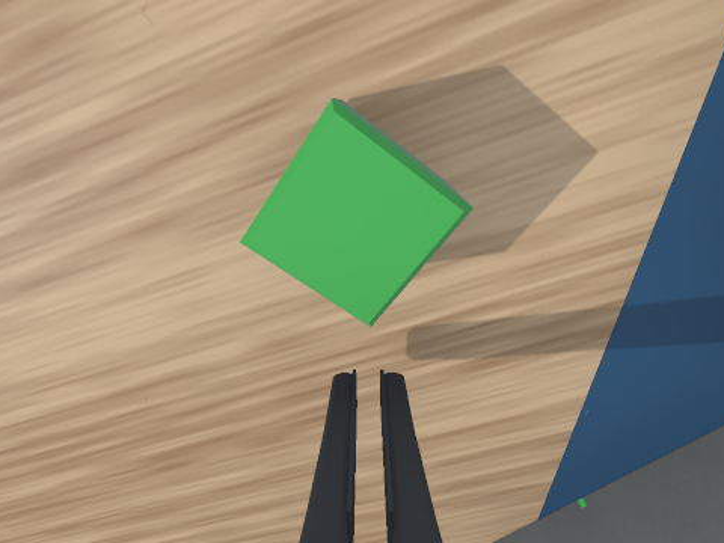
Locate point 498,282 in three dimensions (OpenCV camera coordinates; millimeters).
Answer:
(37, 3, 108)

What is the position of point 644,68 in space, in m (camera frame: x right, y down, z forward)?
(0.062, -0.044, 0.087)

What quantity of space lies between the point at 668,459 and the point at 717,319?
5.0 cm

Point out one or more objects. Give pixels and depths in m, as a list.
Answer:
- cube [355, 214]: 0.070 m

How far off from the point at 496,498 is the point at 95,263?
0.491ft

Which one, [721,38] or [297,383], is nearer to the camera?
[721,38]

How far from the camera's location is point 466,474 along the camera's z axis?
13.6cm

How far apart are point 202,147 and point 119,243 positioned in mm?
36

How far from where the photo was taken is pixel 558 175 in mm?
96

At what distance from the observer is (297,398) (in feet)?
0.408

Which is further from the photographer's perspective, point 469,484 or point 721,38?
point 469,484

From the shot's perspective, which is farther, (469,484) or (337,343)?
(469,484)

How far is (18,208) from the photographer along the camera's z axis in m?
0.102

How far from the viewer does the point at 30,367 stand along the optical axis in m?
0.121

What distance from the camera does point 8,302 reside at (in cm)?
11.2

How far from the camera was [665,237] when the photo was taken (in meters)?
0.102

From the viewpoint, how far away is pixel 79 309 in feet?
0.371

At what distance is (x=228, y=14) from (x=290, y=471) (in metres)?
0.135
